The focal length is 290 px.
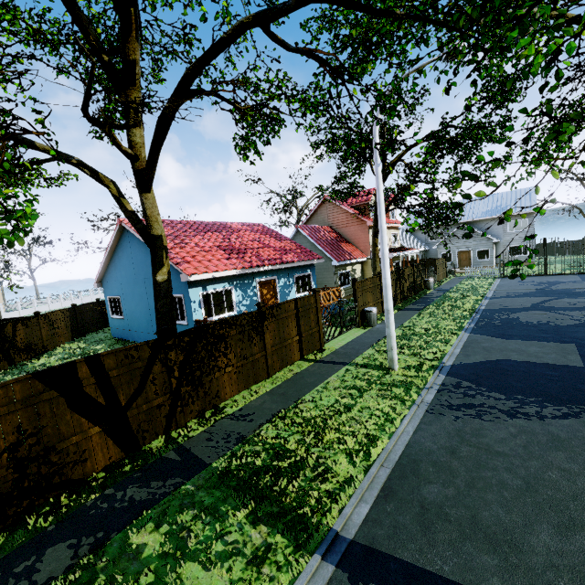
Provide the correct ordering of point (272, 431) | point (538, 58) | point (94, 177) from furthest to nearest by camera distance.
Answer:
point (94, 177) > point (272, 431) > point (538, 58)

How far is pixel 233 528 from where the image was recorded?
180 inches

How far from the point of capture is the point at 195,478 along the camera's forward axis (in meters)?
5.70

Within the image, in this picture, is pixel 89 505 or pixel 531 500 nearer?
pixel 531 500

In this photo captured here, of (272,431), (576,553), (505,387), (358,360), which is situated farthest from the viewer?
(358,360)

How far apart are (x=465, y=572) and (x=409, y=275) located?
66.5ft

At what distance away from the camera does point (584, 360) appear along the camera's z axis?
906cm

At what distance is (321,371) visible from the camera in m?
10.2

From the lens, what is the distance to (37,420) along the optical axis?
5.36 m

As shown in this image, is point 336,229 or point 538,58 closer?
point 538,58

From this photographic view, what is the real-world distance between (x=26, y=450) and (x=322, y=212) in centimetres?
2686

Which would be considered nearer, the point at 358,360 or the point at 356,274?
the point at 358,360

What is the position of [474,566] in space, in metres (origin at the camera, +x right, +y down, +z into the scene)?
(2.32, 3.49, 3.72)

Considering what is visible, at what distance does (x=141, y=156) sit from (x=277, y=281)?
10.7 meters

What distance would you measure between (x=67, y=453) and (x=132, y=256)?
12.0m

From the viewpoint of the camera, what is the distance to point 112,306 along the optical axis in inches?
734

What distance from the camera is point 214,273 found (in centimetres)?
1325

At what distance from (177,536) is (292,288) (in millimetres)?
14804

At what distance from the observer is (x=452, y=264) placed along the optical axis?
32750mm

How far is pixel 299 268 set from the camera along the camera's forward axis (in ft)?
63.0

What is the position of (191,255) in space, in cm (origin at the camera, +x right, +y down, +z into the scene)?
(-481, -176, 1394)

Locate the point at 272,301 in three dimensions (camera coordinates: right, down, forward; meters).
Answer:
(-1.16, 0.51, 17.22)

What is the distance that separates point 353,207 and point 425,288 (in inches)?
382
